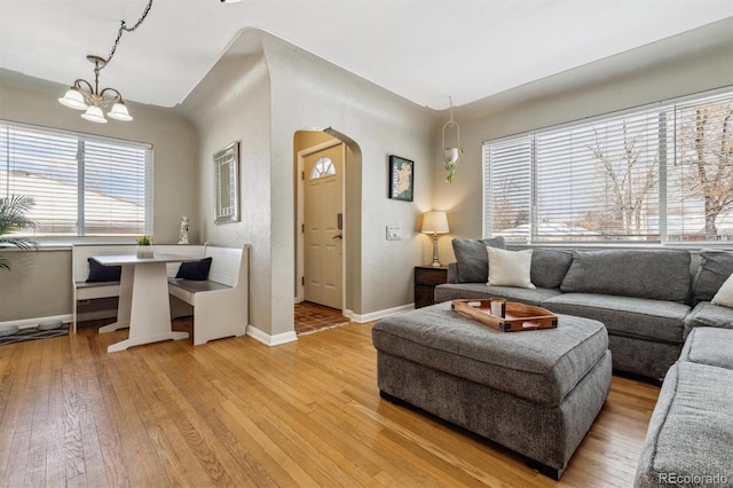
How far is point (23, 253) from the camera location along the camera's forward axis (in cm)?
330

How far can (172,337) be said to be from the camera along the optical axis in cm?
296

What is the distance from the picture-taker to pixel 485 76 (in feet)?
10.0

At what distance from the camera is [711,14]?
7.23ft

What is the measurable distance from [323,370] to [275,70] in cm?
247

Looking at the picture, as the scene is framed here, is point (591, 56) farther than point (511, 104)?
No

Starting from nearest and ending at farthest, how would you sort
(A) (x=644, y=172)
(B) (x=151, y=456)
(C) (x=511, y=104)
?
(B) (x=151, y=456)
(A) (x=644, y=172)
(C) (x=511, y=104)

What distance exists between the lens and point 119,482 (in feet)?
4.11

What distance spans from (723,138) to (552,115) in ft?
4.40

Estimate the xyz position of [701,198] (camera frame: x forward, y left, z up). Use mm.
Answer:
(2703, -2753, 372)

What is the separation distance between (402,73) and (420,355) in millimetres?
2538

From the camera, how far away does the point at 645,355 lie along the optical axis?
2107mm

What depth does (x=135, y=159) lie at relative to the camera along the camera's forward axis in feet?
13.1

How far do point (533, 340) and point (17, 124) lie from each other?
16.1 feet

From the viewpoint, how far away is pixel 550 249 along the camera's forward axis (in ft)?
11.1

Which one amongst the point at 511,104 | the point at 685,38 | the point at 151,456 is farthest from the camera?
the point at 511,104

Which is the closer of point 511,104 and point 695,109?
point 695,109

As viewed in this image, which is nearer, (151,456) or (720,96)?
(151,456)

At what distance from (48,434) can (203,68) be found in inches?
112

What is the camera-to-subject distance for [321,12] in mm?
2178

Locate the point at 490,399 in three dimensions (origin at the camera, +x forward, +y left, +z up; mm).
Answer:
(1428, -539, -674)

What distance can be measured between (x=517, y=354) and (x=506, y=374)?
9 centimetres

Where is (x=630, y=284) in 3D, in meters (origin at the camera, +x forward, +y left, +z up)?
(2.60, -2.09, -0.32)
